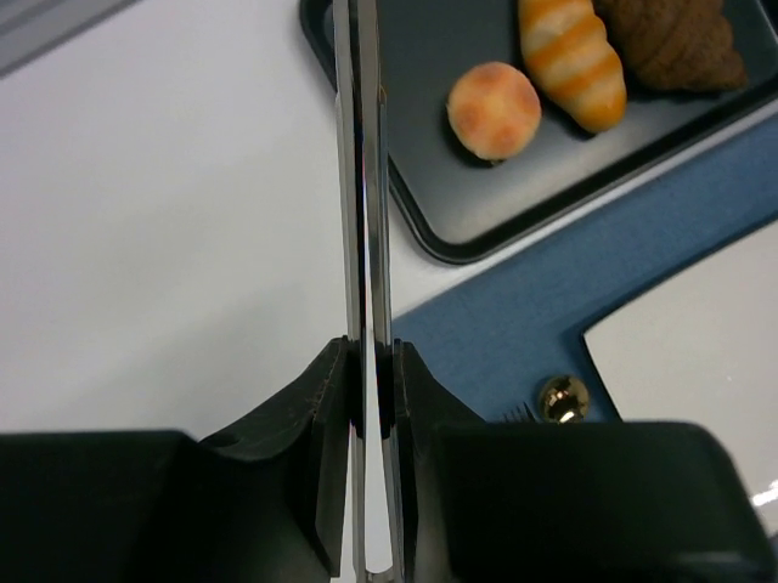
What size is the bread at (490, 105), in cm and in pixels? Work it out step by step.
True span: about 6.4 cm
Edge pixels: (469, 72), (520, 150)
Apparent span = sqrt((520 - 469)^2 + (150 - 72)^2) = 93 px
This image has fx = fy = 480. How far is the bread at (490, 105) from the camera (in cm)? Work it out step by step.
Depth = focal length * true span / apparent span = 480 * 6.4 / 93 = 33.0 cm
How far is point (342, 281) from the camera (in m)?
0.360
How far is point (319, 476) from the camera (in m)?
0.078
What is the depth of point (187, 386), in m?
0.360
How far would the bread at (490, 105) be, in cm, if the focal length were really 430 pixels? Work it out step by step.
Depth = focal length * true span / apparent span = 430 * 6.4 / 93 = 29.6 cm
